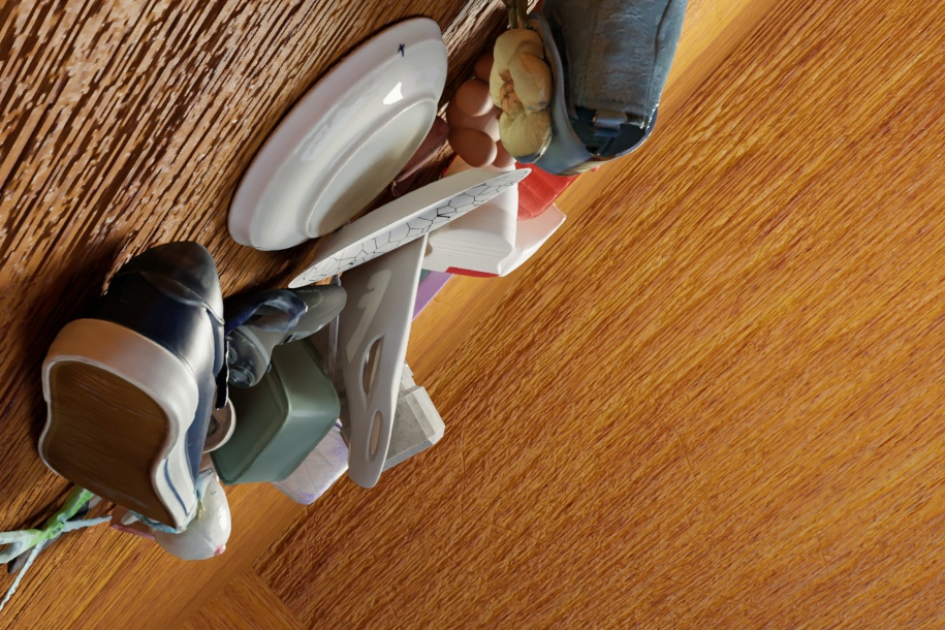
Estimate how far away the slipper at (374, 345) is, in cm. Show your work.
Opposite edges: (402, 242), (361, 487)
Physical size across the view ≈ 22.0 cm
Size in the image = √((402 − 361)² + (487 − 242)²) = 248 px
Focal length ≈ 950 px
Depth = focal length × physical size ÷ size in the image = 950 × 22.0 ÷ 248 = 84.3 cm
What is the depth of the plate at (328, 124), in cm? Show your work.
Opposite edges: (232, 239), (441, 30)
Physical size across the view ≈ 18.3 cm
Size in the image = √((441 − 232)² + (239 − 30)²) = 296 px
Depth = focal length × physical size ÷ size in the image = 950 × 18.3 ÷ 296 = 58.7 cm
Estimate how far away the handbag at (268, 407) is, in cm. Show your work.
Opposite edges: (216, 472), (326, 373)
Physical size across the view ≈ 13.0 cm
Size in the image = √((326 − 216)² + (472 − 373)²) = 148 px
Depth = focal length × physical size ÷ size in the image = 950 × 13.0 ÷ 148 = 83.4 cm
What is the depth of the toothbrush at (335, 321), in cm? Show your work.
Opposite edges: (339, 228), (337, 393)
Physical size across the view ≈ 13.7 cm
Size in the image = √((339 − 337)² + (393 − 228)²) = 165 px
Depth = focal length × physical size ÷ size in the image = 950 × 13.7 ÷ 165 = 78.9 cm
